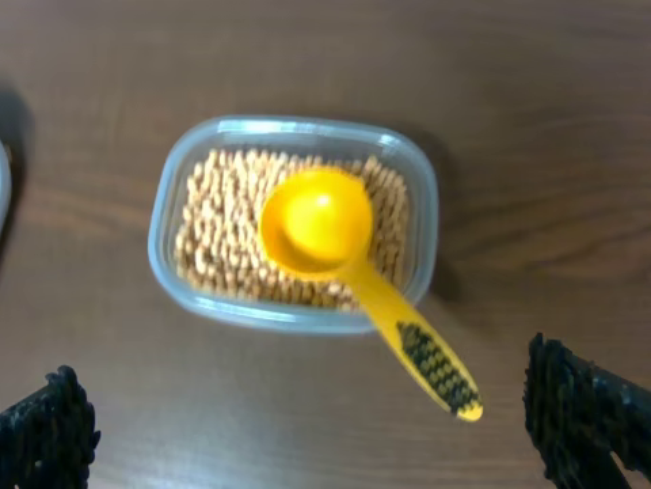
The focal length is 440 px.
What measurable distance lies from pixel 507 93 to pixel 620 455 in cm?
32.5

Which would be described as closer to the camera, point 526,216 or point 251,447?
point 251,447

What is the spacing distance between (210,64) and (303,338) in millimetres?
236

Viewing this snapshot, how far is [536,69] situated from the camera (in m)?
0.35

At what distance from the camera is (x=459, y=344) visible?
296 millimetres

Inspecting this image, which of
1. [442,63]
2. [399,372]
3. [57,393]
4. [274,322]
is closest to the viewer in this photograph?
[57,393]

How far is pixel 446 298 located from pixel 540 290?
2.44 inches

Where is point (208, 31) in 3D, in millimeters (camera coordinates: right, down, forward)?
(-101, -182, 368)

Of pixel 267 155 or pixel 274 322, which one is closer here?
pixel 274 322

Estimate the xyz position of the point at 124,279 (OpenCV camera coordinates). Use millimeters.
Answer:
(-148, 25, 312)

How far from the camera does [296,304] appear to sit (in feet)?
0.84

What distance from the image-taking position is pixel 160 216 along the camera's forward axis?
0.813 ft

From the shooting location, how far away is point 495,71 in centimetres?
35.1

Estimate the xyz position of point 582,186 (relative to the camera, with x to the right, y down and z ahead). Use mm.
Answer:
(181, -41, 325)

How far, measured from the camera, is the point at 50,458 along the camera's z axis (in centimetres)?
7.8

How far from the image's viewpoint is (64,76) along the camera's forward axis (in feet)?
1.18

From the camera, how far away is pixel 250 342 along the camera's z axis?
0.979 ft

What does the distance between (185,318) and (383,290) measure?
15.2 centimetres

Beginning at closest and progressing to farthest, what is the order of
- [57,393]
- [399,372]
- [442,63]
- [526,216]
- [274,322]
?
[57,393] → [274,322] → [399,372] → [526,216] → [442,63]

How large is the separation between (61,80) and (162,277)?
0.24m

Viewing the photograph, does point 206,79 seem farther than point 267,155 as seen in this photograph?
Yes

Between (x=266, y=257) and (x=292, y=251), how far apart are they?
21 millimetres

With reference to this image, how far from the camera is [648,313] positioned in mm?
301
